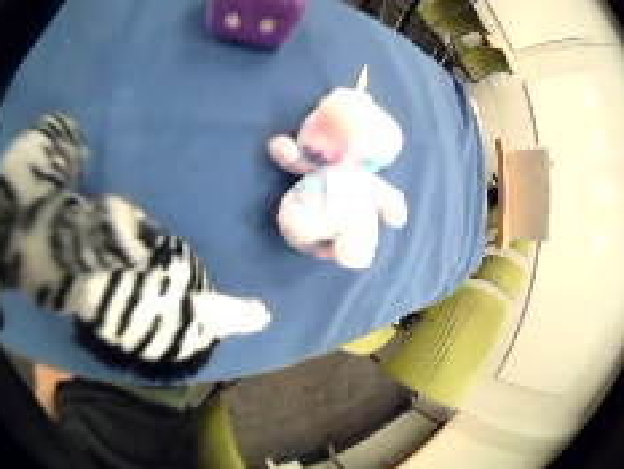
the point at (x=170, y=172) depth (centimeters):
11.7
the point at (x=234, y=237) depth (centimeters):
14.9
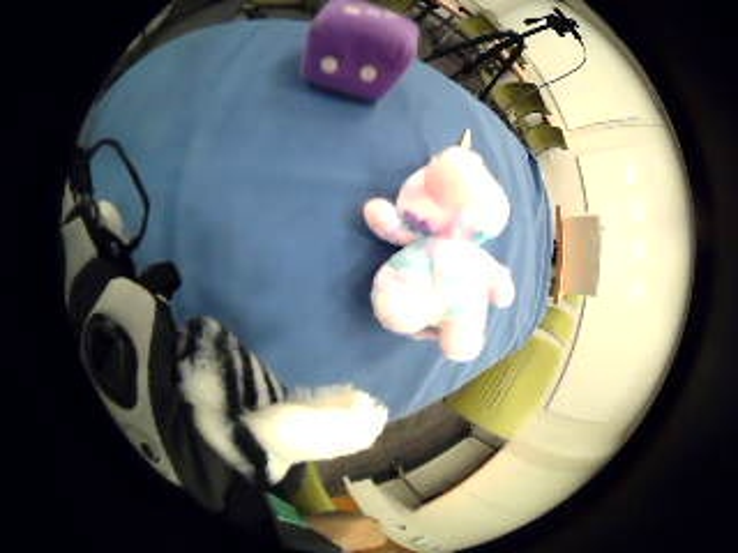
the point at (x=390, y=376) depth (centimeters):
14.0
the point at (x=517, y=369) depth (centimeters):
54.4
